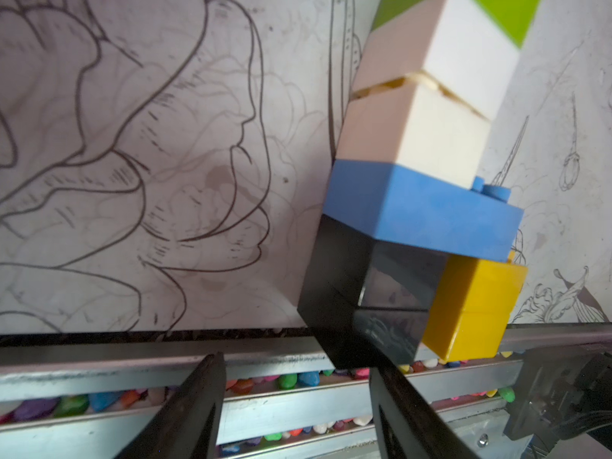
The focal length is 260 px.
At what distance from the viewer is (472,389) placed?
0.180m

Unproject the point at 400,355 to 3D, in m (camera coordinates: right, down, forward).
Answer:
(0.031, 0.039, 0.086)

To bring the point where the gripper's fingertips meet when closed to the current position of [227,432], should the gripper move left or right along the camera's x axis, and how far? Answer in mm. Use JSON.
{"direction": "left", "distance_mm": 30}

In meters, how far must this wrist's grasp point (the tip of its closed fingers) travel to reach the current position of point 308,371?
0.023

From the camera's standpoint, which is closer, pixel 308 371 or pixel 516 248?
pixel 308 371

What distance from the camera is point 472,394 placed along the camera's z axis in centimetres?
18.6

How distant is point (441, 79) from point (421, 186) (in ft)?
0.086

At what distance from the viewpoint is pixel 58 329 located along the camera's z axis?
0.244 feet

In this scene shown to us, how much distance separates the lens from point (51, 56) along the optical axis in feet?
0.193

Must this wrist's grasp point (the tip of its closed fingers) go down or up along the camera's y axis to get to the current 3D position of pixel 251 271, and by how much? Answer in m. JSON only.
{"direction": "up", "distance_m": 0.035}

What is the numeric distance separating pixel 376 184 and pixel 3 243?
0.100 meters

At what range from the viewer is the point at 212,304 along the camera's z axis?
0.091 meters

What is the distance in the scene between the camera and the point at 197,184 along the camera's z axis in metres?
0.079

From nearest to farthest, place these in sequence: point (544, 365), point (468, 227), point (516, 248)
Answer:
point (468, 227) < point (516, 248) < point (544, 365)

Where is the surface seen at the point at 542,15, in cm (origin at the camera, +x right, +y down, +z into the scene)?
(10.7, -9.1, 11.8)

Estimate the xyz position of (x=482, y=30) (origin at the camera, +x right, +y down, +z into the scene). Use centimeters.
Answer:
(4.6, -4.9, 6.8)

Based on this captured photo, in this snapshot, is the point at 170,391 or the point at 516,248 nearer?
the point at 170,391

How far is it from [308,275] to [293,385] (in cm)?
5.3

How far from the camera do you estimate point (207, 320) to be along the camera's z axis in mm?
92

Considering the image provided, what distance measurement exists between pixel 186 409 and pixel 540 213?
8.02 inches

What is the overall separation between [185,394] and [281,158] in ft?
0.238

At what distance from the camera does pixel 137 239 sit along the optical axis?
0.250ft

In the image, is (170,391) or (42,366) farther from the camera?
(170,391)

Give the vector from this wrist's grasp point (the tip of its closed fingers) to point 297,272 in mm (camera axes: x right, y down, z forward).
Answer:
(-1, -33, 6)

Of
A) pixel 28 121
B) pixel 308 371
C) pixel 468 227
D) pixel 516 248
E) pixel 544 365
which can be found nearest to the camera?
pixel 28 121

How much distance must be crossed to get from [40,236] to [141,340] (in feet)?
0.137

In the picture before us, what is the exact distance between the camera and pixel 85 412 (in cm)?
8.5
